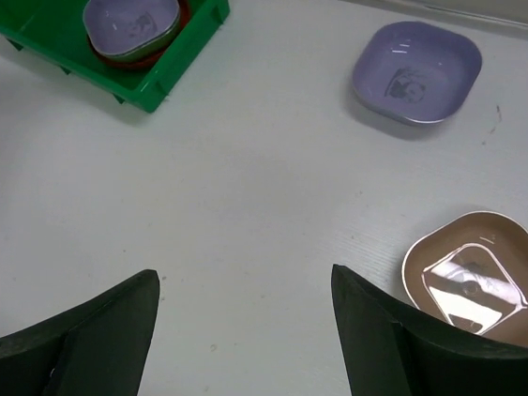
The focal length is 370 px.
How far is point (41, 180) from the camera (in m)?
0.550
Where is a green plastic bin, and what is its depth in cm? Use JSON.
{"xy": [48, 27], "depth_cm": 64.5}
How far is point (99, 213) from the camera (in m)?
0.516
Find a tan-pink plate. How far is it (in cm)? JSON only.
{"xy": [477, 274], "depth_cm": 40.9}
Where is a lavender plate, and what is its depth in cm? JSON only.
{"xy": [417, 69], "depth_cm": 50.1}
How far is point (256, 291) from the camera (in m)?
0.447
